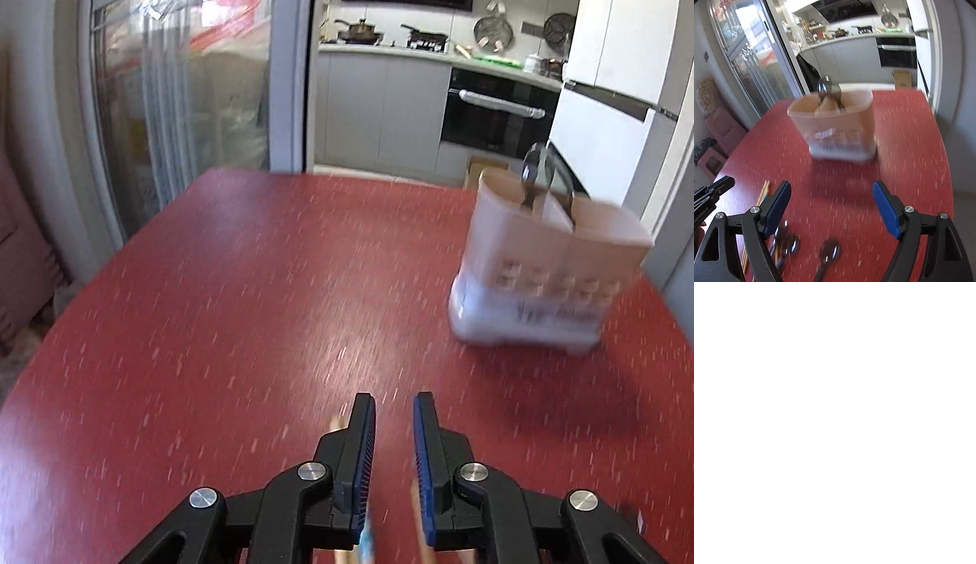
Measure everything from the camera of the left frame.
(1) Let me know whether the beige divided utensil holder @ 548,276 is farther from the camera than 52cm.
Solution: no
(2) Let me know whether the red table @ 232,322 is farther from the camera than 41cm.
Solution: no
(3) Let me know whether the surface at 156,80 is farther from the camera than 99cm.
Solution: no
